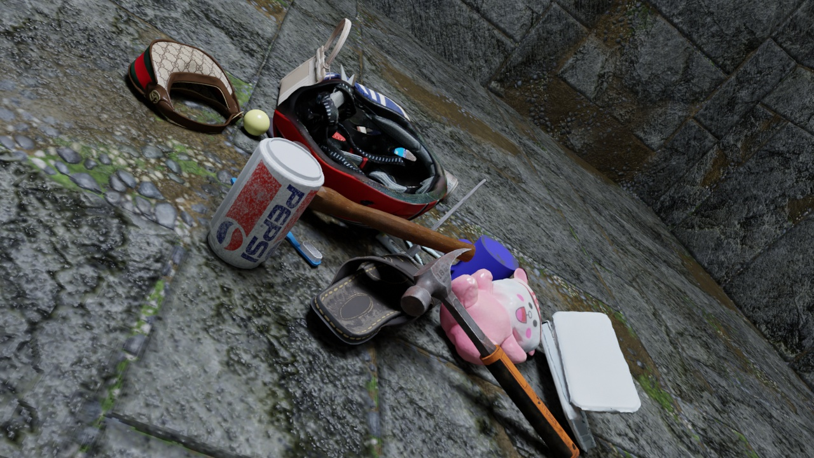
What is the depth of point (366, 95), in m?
1.144
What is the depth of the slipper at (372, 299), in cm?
73.5
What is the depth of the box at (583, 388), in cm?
85.0
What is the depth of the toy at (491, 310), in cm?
85.2
